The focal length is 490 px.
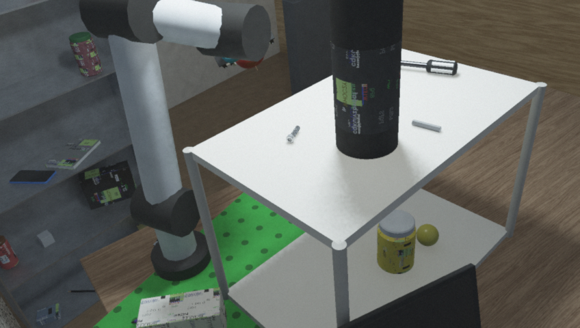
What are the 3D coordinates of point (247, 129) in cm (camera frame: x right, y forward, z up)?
(-6.5, 75.4, 5.4)

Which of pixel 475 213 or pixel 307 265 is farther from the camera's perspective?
pixel 475 213

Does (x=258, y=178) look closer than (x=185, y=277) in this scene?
Yes

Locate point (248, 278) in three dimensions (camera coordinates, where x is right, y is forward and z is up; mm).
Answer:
(-79, 921, -217)

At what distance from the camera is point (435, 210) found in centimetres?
102.8

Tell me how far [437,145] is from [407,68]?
0.257 metres

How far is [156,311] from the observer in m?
0.807

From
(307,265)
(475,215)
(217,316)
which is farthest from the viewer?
(475,215)

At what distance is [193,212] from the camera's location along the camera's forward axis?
35.90 inches

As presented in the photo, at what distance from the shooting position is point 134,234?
1082 mm

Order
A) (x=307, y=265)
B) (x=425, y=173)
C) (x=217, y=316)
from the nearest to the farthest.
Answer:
1. (x=425, y=173)
2. (x=217, y=316)
3. (x=307, y=265)

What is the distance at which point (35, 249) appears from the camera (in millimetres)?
1933

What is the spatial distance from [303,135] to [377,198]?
181mm

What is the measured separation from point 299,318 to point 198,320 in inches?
6.72

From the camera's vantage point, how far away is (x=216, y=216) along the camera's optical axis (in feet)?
3.625

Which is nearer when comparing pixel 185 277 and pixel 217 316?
pixel 217 316

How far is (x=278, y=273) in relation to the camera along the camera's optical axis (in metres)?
0.924

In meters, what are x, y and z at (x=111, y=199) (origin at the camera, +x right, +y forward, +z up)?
(-0.778, 2.119, -0.154)

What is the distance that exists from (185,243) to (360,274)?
0.340m

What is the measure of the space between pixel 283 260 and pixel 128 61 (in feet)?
1.535

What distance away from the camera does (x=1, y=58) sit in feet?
5.655

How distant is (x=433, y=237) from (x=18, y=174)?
1.576 metres

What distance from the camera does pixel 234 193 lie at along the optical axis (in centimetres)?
116.7
